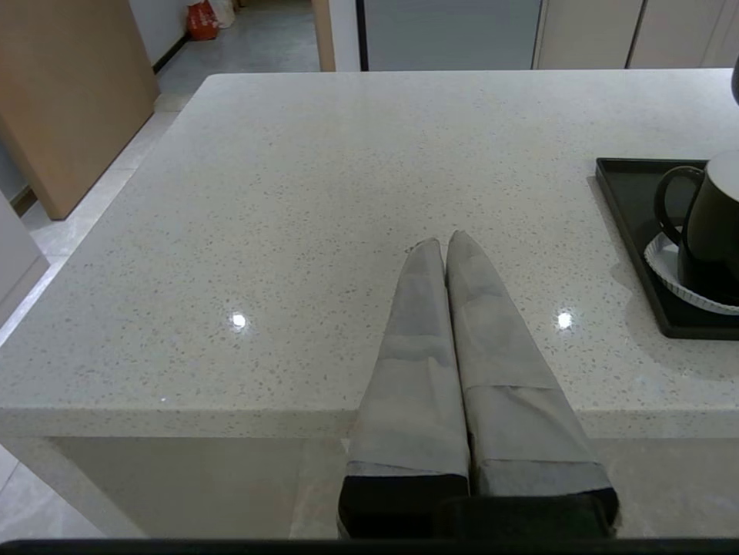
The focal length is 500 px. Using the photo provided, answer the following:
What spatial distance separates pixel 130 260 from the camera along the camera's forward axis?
17.54 inches

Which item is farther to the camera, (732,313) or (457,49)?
(457,49)

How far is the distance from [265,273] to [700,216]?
13.21 inches

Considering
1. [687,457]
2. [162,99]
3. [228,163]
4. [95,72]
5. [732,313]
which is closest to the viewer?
[732,313]

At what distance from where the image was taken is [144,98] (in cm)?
223.9

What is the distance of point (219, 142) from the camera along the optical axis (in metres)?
0.596

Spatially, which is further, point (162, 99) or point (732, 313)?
point (162, 99)

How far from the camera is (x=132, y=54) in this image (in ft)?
7.054

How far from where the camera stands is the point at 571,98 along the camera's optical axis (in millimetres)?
664

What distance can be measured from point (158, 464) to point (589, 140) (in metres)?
0.560

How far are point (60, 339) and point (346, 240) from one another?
9.33 inches

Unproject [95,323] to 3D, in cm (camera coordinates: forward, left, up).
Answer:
(39.4, 21.2, -3.5)

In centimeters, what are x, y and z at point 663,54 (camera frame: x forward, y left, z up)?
(172.7, -105.6, 80.2)

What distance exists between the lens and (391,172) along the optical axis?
0.539m

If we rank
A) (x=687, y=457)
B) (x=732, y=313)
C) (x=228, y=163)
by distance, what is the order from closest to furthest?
(x=732, y=313)
(x=228, y=163)
(x=687, y=457)

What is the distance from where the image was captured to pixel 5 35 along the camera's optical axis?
1.461 metres

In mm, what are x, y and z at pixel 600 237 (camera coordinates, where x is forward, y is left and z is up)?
(446, -212, 37)

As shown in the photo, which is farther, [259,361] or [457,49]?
[457,49]

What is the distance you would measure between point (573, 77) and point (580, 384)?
1.795ft

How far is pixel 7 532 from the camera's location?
0.957 m

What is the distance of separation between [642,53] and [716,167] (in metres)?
1.724

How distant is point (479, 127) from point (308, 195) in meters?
0.244

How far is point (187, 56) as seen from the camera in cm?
282.3
